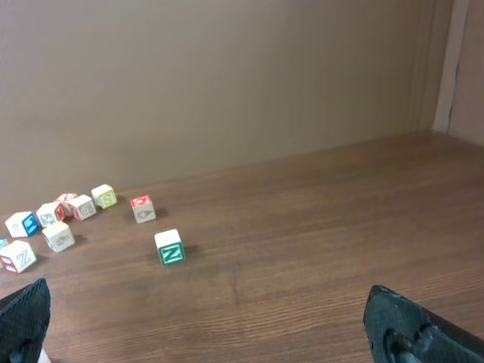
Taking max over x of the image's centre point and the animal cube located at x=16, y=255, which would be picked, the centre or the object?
The centre.

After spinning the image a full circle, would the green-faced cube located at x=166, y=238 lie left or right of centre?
Left.

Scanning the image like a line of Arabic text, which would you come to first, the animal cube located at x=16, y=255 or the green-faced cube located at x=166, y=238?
The green-faced cube.

